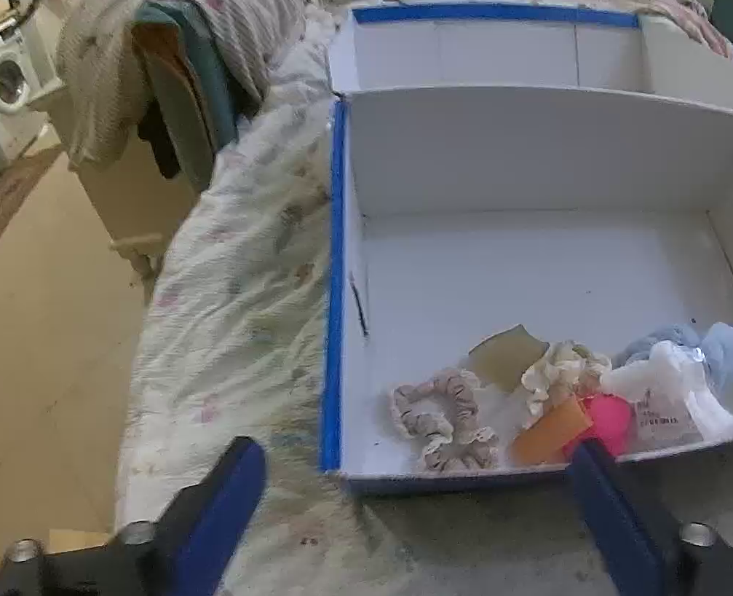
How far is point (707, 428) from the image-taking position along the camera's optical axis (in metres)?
0.17

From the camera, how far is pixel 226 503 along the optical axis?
0.279ft

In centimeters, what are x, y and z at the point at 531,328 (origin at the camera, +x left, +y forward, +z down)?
(-11.6, 30.0, 2.1)

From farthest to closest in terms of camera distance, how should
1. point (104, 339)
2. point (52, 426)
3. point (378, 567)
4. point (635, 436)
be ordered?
1. point (104, 339)
2. point (52, 426)
3. point (635, 436)
4. point (378, 567)

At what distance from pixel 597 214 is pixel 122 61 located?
0.59 m

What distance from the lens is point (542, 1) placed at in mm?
932

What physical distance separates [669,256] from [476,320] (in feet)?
0.60

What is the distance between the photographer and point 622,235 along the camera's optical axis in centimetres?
33.1

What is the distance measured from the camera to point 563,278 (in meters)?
0.32

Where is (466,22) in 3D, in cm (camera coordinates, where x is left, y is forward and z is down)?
(-10.1, 42.2, -30.6)

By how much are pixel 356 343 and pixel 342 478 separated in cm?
9.6

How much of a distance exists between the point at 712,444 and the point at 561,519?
11.5cm

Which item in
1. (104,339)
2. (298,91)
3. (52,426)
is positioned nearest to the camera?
(298,91)

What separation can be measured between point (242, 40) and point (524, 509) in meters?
0.58

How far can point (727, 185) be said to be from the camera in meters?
0.29

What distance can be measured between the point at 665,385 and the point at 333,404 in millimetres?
175

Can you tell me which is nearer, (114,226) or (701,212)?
(701,212)

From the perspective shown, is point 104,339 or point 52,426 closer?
point 52,426

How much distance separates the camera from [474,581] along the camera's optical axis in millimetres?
210

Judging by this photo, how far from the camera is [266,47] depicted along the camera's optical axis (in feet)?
1.78

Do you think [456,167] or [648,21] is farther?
[648,21]

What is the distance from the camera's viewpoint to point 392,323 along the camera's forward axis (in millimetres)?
318

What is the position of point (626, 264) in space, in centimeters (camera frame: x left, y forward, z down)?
(-20.7, 31.6, -2.9)
